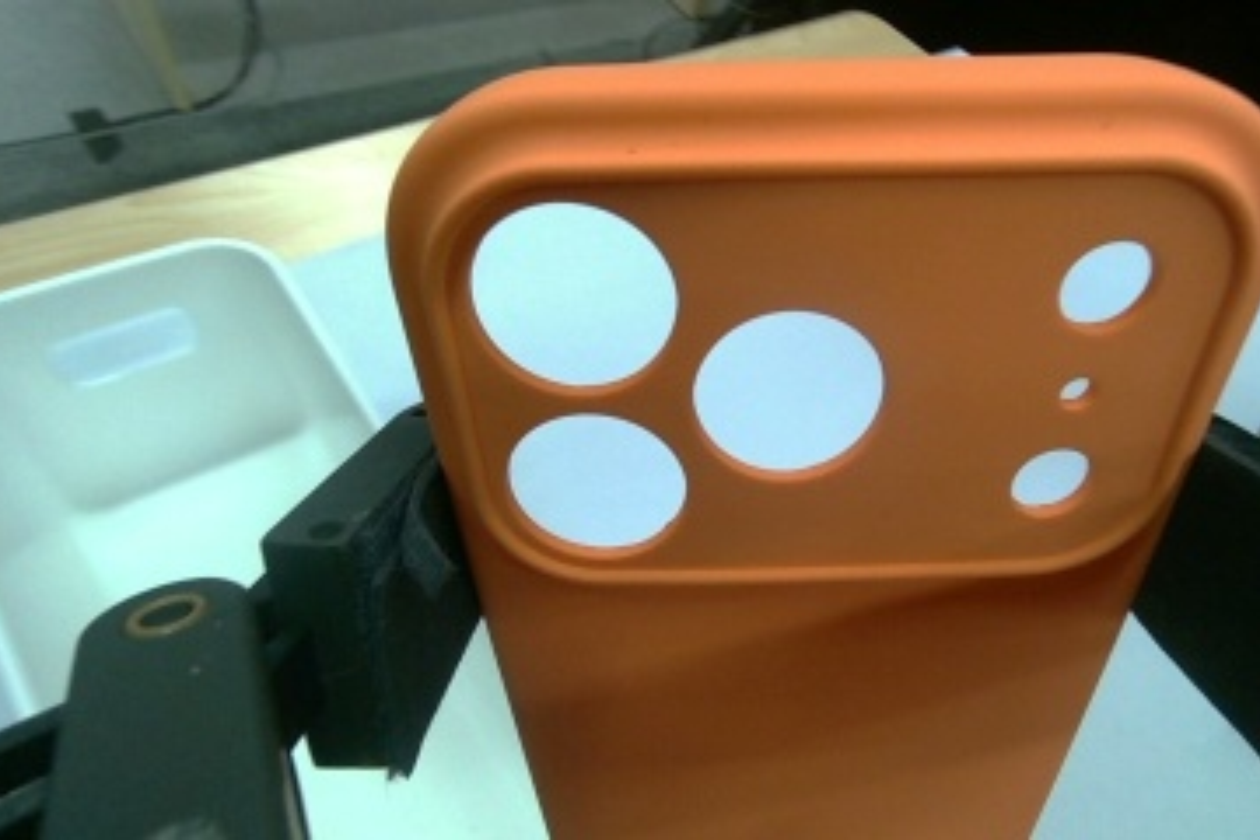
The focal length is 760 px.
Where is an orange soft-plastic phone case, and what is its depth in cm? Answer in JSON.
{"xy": [803, 670], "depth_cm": 8.9}
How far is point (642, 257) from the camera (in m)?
0.420
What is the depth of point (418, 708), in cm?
7.6
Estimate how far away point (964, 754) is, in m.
0.098
